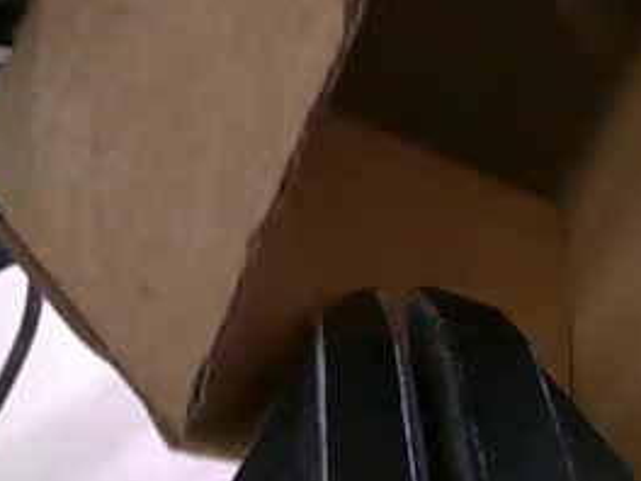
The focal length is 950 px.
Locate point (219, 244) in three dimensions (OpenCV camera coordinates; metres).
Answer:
(-0.009, 0.000, 0.085)

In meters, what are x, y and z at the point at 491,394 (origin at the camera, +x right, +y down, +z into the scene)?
(0.013, 0.012, 0.072)

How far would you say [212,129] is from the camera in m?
0.089

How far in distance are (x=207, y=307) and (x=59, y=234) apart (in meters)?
0.034

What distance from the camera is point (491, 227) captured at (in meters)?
0.126

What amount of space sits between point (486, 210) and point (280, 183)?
0.055m

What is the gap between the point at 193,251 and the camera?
0.088 metres

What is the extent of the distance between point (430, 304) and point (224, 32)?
3.2 centimetres

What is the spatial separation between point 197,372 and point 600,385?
0.049 meters

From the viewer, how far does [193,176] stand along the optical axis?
0.090 metres

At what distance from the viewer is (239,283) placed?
0.082 m

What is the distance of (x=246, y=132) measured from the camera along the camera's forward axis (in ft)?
0.277

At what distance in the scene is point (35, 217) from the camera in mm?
117

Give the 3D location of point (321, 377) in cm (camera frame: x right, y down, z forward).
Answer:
(0.0, 1.1, 7.7)

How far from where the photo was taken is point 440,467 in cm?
7.0

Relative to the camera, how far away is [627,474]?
0.221 ft
